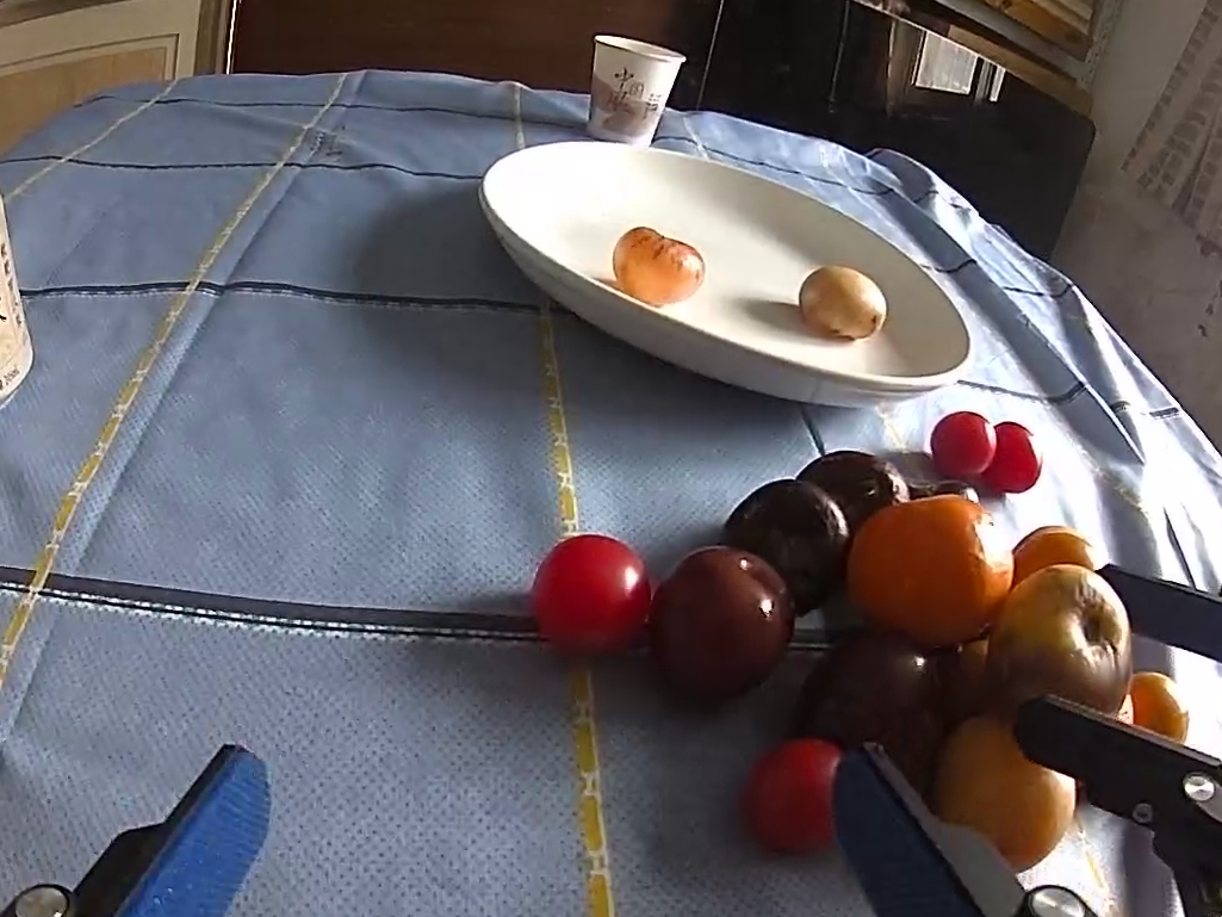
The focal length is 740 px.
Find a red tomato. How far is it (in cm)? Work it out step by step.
Location: (589, 590)
Edge pixels: (591, 534), (591, 654)
Size in pixels = 654 − 534 = 120 px
Physical size ≈ 3.0 cm
Distance from the camera = focal length × physical size / size in pixels = 740 × 3.0 / 120 = 18.5 cm
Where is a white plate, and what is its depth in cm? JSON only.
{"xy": [562, 203], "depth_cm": 36.1}
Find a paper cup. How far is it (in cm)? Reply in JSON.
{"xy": [634, 74], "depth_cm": 46.3}
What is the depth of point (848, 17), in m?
1.00
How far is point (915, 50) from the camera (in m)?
1.04
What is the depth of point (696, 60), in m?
1.12
